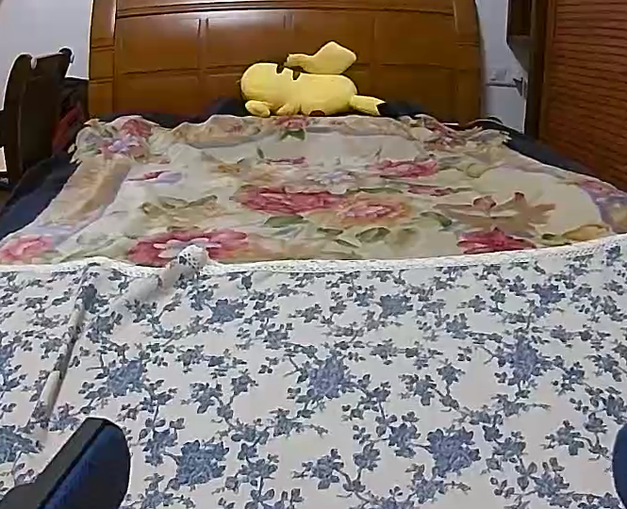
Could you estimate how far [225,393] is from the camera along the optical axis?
0.554 metres

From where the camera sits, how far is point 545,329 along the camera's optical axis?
25.86 inches

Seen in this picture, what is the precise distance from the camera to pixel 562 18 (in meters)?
1.552

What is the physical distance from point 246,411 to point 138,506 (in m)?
0.151

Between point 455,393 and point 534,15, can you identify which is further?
point 534,15

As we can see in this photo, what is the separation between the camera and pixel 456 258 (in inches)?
34.06

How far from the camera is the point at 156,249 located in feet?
3.016

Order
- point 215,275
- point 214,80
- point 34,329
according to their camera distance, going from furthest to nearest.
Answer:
point 214,80 > point 215,275 > point 34,329

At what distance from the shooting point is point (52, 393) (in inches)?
21.36

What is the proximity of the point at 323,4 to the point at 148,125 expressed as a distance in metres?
0.736

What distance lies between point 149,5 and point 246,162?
0.831 metres

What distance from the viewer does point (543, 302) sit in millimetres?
725

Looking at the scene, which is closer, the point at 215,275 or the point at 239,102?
the point at 215,275

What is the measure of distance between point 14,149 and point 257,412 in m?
1.084

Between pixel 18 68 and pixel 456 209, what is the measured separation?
1.035 meters

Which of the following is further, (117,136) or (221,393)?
(117,136)

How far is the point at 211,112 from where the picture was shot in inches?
68.50

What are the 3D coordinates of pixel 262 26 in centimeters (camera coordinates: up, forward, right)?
(76.7, 187.2, -18.4)

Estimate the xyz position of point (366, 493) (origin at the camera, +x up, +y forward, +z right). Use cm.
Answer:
(-18.3, 42.2, 3.8)

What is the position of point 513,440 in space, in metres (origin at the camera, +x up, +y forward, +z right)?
(-0.164, 0.474, 0.173)

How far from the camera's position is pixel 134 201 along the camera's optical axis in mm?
1159

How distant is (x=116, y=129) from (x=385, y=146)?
784 millimetres

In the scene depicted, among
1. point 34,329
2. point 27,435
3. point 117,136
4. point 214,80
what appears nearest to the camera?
point 27,435
